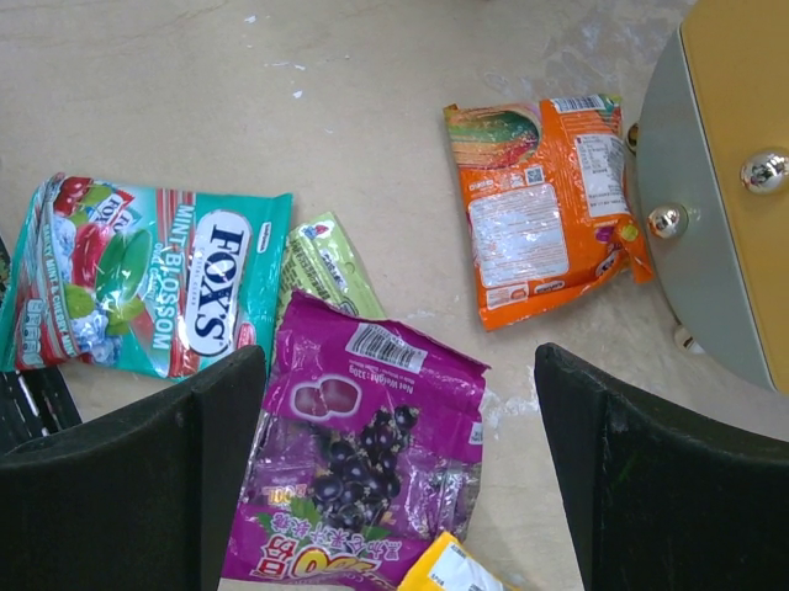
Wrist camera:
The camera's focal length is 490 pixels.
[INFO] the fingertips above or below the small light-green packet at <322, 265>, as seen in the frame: below
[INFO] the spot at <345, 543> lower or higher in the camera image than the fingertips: lower
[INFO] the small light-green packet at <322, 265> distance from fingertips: 19.5 centimetres
